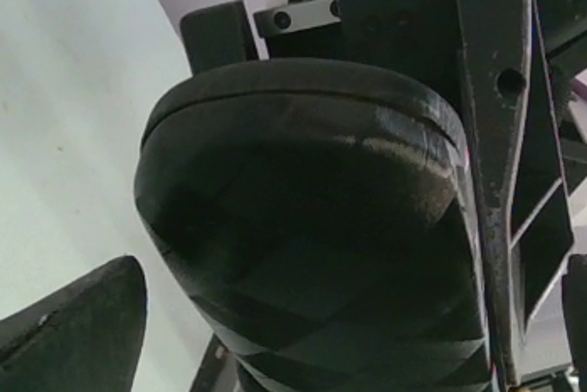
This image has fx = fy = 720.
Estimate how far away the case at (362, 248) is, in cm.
13.2
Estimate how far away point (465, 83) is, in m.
0.208
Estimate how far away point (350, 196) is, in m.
0.117
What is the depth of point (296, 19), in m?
0.240
